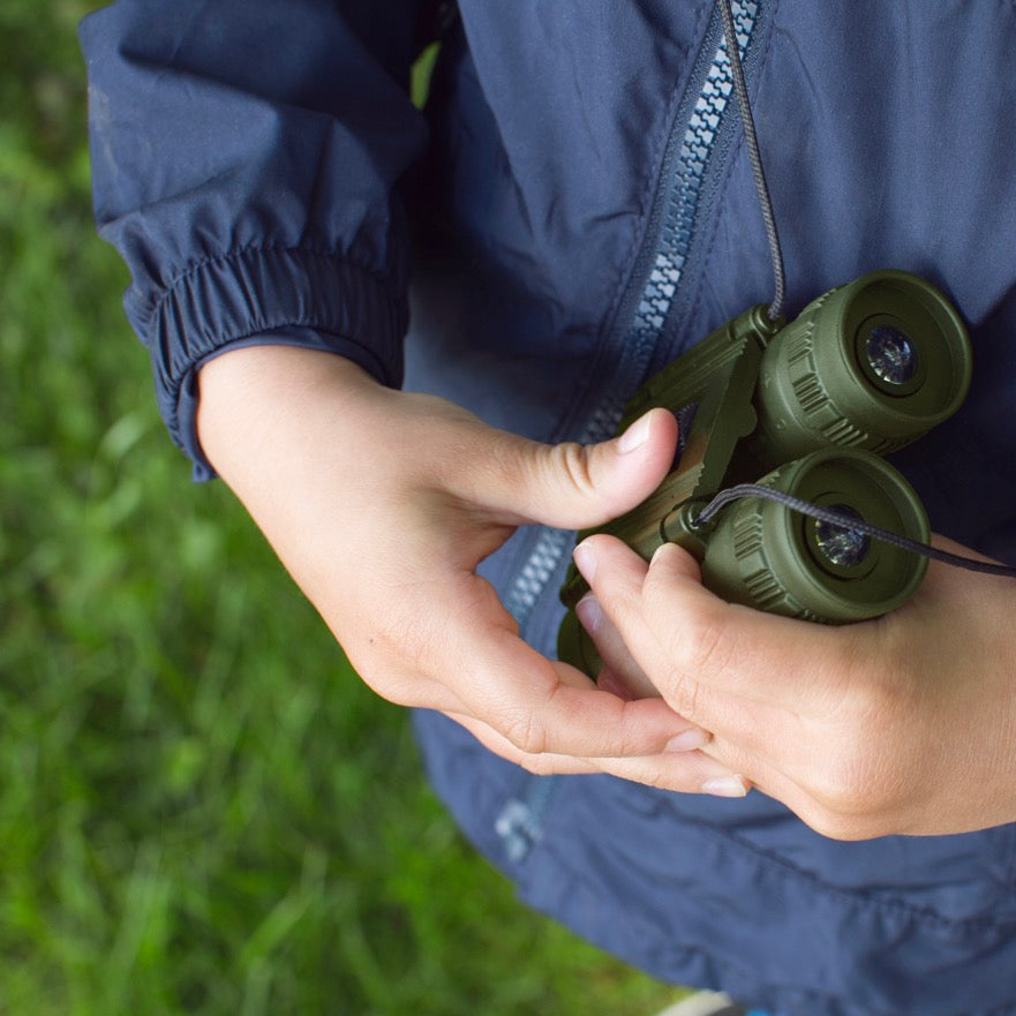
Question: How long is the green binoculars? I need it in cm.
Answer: 10.4cm.

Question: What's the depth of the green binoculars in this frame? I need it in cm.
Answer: 36.8cm.

